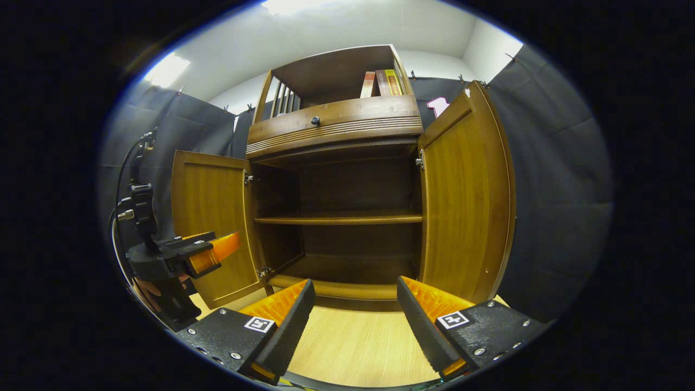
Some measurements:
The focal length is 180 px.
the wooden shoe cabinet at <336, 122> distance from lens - 0.45m
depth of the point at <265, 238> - 0.62m
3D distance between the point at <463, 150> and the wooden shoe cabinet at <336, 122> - 0.37m
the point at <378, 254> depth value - 0.84m
